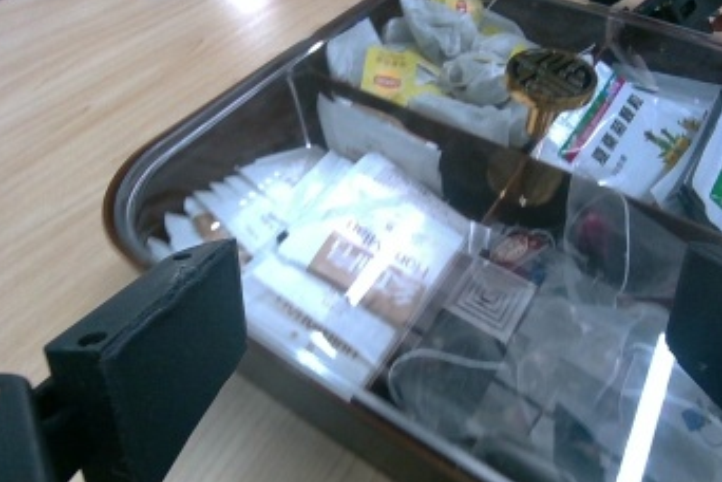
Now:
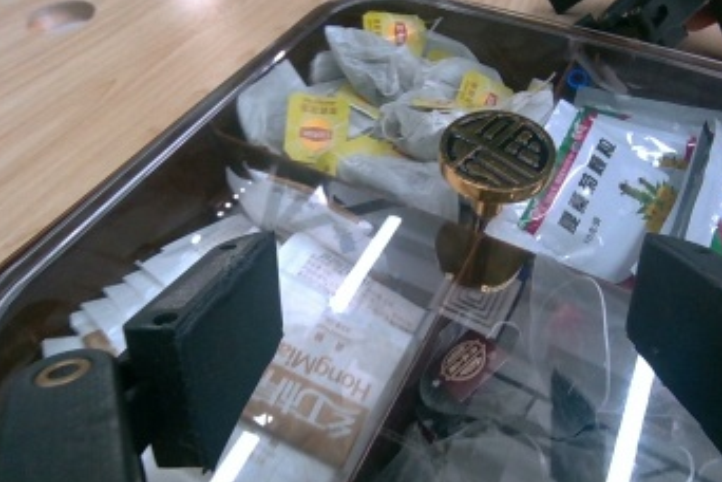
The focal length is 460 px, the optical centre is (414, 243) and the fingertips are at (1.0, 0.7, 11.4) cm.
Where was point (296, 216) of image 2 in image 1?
[374, 136]
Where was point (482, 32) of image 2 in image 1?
[532, 13]
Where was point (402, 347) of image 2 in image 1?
[455, 245]
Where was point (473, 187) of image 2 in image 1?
[532, 95]
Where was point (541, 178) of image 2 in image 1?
[585, 95]
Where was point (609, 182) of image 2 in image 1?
[635, 130]
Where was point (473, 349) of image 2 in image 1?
[518, 240]
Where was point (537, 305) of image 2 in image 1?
[573, 211]
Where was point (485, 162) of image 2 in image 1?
[542, 80]
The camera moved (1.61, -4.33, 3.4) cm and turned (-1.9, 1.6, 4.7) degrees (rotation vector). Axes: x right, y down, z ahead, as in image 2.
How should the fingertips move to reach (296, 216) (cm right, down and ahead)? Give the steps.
In image 1: (374, 136)
Lens distortion: small
With the camera's turn undone = (374, 136) rotated by (1.9, -1.6, -4.7) degrees = (351, 124)
Parallax in y = 124 - 216 = -92 px
Pixels from centre = 124 - 243 = -119 px
Depth = (focal length * move down - pixels from centre * move ahead) / parallax = (460 * (-4.33) - (-119) * 3.4) / (-92) = (-1991.8 - (-404.6)) / (-92) = -1587.2 / (-92) = 17.3 cm
Right of the camera = (x - centre x) * depth / focal length = (296 - 414) * 17.3 / 460 = -4.4 cm
Down from the camera = (y - centre y) * depth / focal length = (216 - 243) * 17.3 / 460 = -1.0 cm
From the fingertips = (right, down, depth) - fingertips = (-4.4, -1.0, 17.3) - (1.0, 0.7, 11.4) = (-5.4, -1.7, 5.9) cm
Between the fingers? no
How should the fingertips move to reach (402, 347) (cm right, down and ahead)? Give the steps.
In image 1: (455, 245)
Lens distortion: small
With the camera's turn undone = (455, 245) rotated by (1.9, -1.6, -4.7) degrees = (442, 227)
Parallax in y = 227 - 347 = -120 px
Pixels from centre = 227 - 243 = -16 px
Depth = (focal length * move down - pixels from centre * move ahead) / parallax = (460 * (-4.33) - (-16) * 3.4) / (-120) = (-1991.8 - (-54.4)) / (-120) = -1937.4 / (-120) = 16.1 cm
Right of the camera = (x - centre x) * depth / focal length = (402 - 414) * 16.1 / 460 = -0.4 cm
Down from the camera = (y - centre y) * depth / focal length = (347 - 243) * 16.1 / 460 = 3.6 cm
From the fingertips = (right, down, depth) - fingertips = (-0.4, 3.6, 16.1) - (1.0, 0.7, 11.4) = (-1.4, 2.9, 4.7) cm
Between the fingers? no
